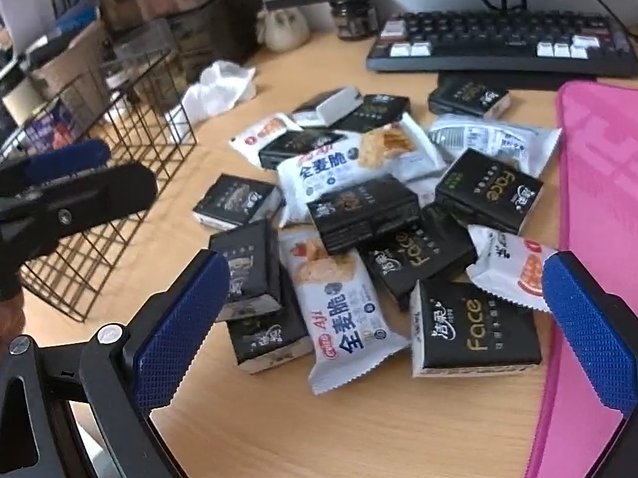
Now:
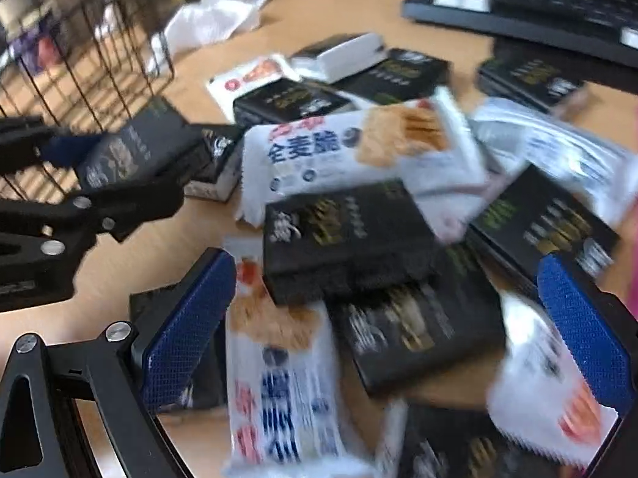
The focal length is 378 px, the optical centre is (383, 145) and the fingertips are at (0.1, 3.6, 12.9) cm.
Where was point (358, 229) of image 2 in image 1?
[370, 200]
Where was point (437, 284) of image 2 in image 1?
[424, 228]
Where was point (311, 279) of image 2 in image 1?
[348, 233]
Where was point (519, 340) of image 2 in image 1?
[481, 245]
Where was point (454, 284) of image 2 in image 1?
[436, 226]
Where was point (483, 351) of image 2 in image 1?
[462, 260]
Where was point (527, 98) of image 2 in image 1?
[466, 110]
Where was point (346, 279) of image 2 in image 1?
[370, 229]
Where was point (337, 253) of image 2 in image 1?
[360, 214]
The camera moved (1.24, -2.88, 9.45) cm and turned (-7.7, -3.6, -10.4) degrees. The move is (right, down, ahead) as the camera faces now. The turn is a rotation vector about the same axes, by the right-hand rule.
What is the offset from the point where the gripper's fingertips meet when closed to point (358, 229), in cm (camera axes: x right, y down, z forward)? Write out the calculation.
In image 1: (370, 200)
Lens distortion: small
With the camera's turn undone = (370, 200) rotated by (7.7, 3.6, 10.4) degrees = (389, 148)
Parallax in y = 148 − 229 = -81 px
Pixels from centre = 148 − 145 = 3 px
Depth = (focal length × move down − pixels from centre × move ahead) / parallax = (378 × (-2.88) − 3 × 9.45) / (-81) = (-1088.64 − 28.35) / (-81) = -1116.99 / (-81) = 13.8 cm
Right of the camera = (x − centre x) × depth / focal length = (358 − 383) × 13.8 / 378 = -0.9 cm
Down from the camera = (y − centre y) × depth / focal length = (229 − 145) × 13.8 / 378 = 3.1 cm
Offset = (right, down, depth) − fingertips = (-0.9, 3.1, 13.8) − (0.1, 3.6, 12.9) = (-1.0, -0.5, 0.9) cm
Is that point where the fingertips would close? maybe
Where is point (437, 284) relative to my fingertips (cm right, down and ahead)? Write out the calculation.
In image 1: (424, 228)
Lens distortion: small
With the camera's turn undone = (424, 228) rotated by (7.7, 3.6, 10.4) degrees = (436, 185)
Parallax in y = 185 − 284 = -99 px
Pixels from centre = 185 − 145 = 40 px
Depth = (focal length × move down − pixels from centre × move ahead) / parallax = (378 × (-2.88) − 40 × 9.45) / (-99) = (-1088.64 − 378) / (-99) = -1466.64 / (-99) = 14.8 cm
Right of the camera ≈ 2.2 cm
Down from the camera ≈ 5.8 cm
Offset = (right, down, depth) − fingertips = (2.2, 5.8, 14.8) − (0.1, 3.6, 12.9) = (2.1, 2.2, 1.9) cm
Is that point where the fingertips would close? no
